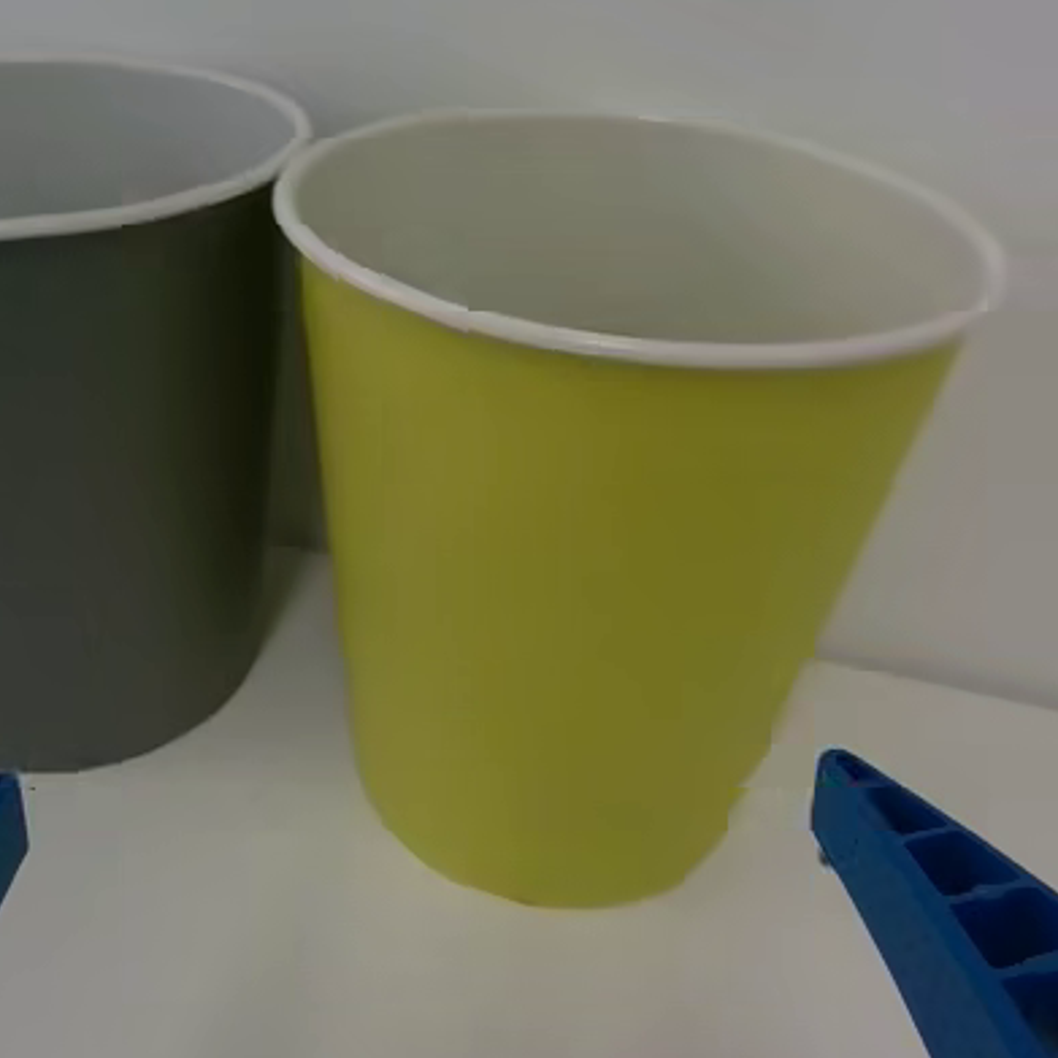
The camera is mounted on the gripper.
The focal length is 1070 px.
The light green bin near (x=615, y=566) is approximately one hundred seventy-two millimetres in width.
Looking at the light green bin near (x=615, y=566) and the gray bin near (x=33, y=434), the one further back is the gray bin.
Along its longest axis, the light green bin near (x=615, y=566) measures two hundred seventy-two millimetres.
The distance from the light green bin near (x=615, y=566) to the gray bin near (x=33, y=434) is one hundred seventy-four millimetres.
